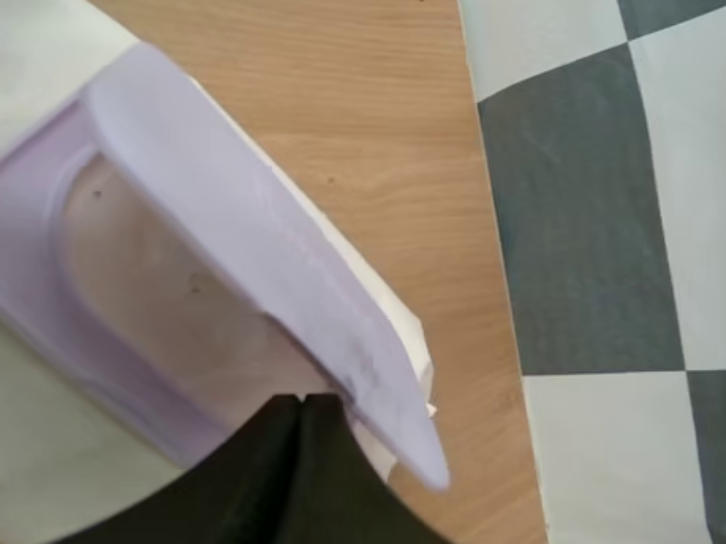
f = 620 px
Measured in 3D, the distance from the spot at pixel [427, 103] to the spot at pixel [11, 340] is 24.8 cm.
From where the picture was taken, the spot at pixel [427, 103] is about 31.9 cm away.
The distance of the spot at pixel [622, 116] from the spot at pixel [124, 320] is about 25.1 cm.
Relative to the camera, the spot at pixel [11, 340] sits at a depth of 11.6 cm.
